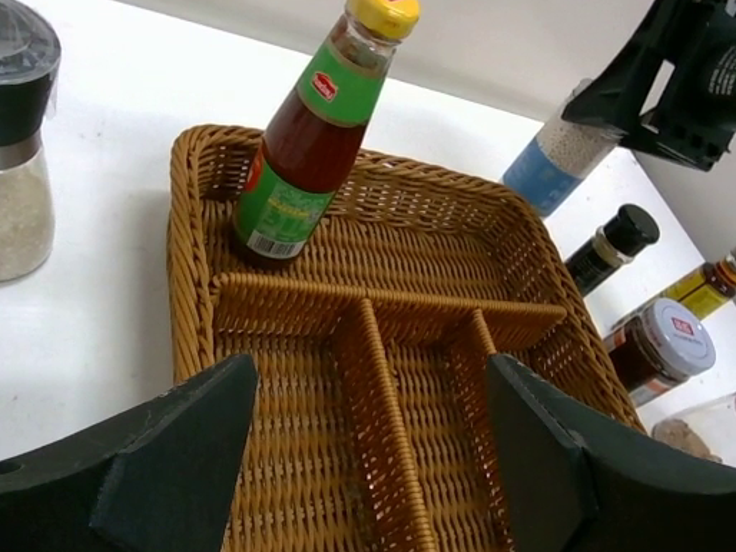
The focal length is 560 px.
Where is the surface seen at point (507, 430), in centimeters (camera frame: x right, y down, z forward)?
(3.1, 3.4, 11.9)

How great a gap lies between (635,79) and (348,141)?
0.719 feet

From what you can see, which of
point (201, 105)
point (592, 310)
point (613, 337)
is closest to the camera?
point (613, 337)

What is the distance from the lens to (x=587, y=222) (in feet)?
2.09

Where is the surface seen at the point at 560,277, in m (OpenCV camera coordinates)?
(0.150, 0.001, 0.429)

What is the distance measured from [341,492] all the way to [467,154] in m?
0.41

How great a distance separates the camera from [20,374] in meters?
0.28

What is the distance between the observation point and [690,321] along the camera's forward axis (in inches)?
16.22

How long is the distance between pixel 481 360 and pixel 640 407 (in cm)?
21.3

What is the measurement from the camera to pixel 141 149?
1.327ft

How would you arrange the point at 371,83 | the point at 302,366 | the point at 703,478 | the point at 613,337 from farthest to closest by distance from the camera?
the point at 613,337 → the point at 302,366 → the point at 371,83 → the point at 703,478

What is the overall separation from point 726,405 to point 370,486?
302 mm

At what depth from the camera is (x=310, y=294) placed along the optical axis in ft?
1.04

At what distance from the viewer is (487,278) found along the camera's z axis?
18.48 inches

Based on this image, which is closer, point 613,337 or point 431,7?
point 613,337

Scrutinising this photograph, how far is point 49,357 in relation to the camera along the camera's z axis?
0.949 ft

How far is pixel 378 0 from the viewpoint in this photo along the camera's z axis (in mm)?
247

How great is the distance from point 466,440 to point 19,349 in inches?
10.37

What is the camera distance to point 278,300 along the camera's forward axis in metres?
0.31

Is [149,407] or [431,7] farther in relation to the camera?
[431,7]

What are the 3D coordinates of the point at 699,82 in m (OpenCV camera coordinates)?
(0.217, -0.127, 0.362)

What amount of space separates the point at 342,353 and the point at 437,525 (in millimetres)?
116

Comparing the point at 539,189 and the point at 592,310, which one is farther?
the point at 592,310
